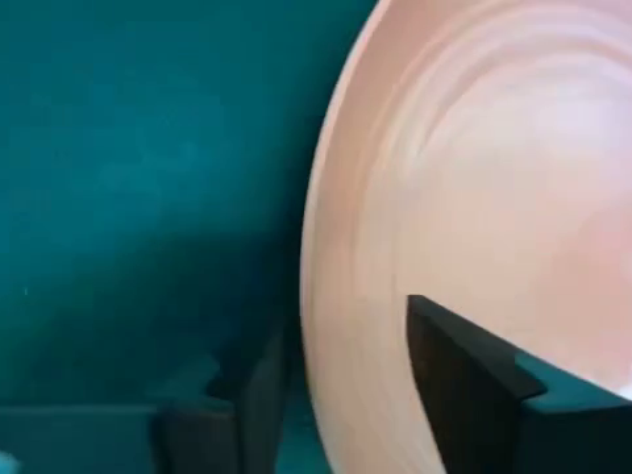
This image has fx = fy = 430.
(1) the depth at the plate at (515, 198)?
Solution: 14.0 cm
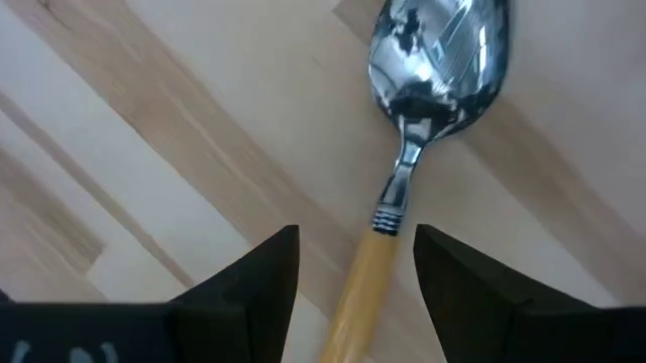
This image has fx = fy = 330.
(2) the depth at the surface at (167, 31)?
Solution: 12.6 cm
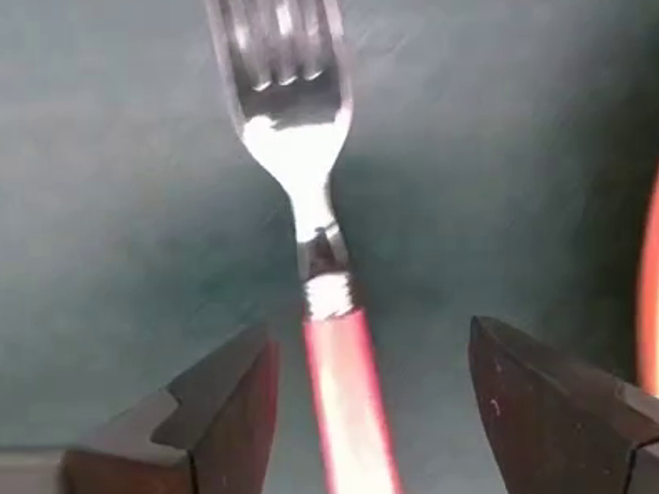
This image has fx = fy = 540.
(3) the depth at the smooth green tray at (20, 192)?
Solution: 13.0 cm
